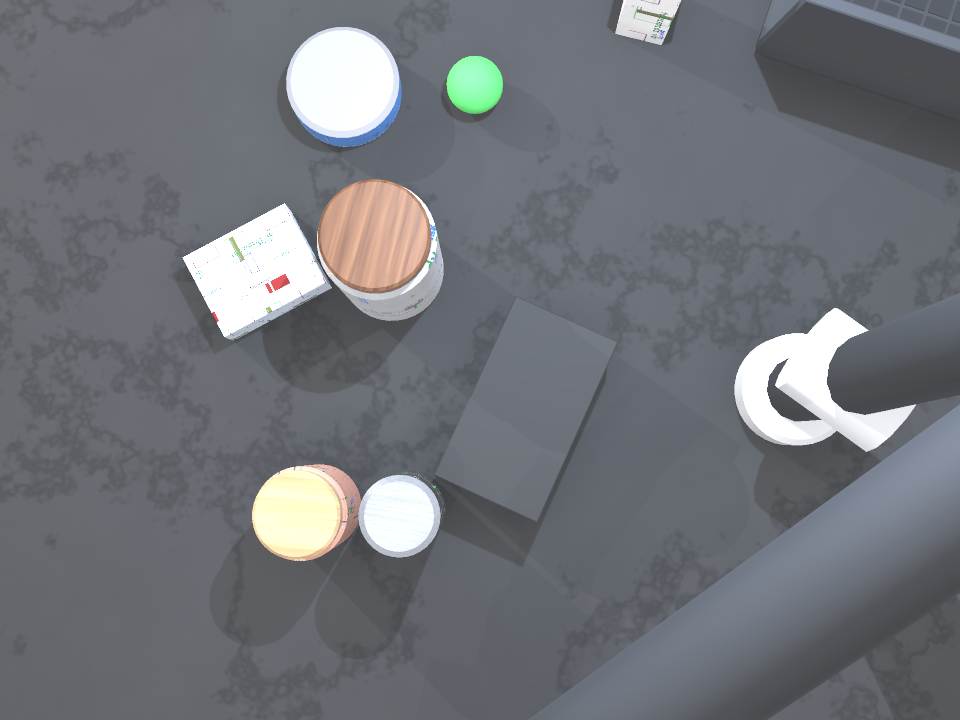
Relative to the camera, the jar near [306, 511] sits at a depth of 77 centimeters.
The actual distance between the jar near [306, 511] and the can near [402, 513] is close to 7 centimeters.
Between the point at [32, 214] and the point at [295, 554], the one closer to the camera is the point at [295, 554].
